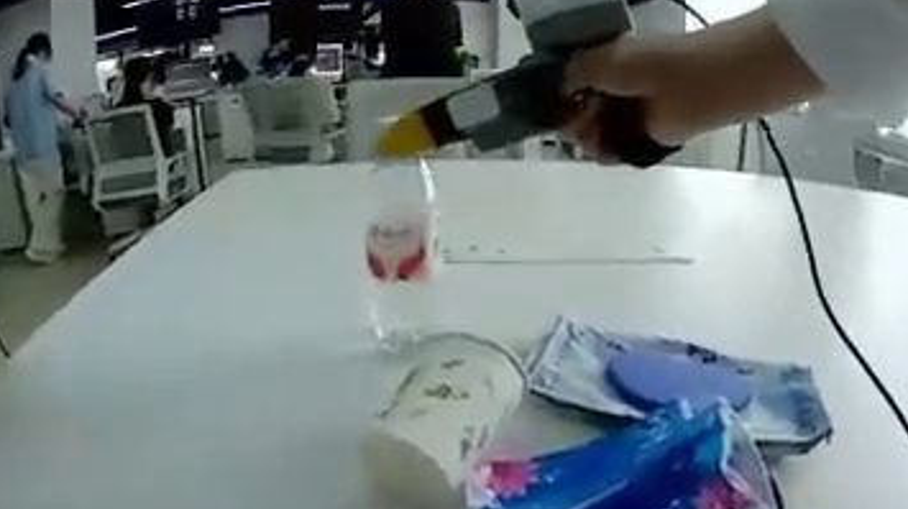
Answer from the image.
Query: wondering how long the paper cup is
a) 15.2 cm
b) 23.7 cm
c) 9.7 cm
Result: c
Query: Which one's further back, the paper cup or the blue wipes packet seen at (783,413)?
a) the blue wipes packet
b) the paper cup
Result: a
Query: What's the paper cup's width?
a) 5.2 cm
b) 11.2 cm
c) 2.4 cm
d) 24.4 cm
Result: a
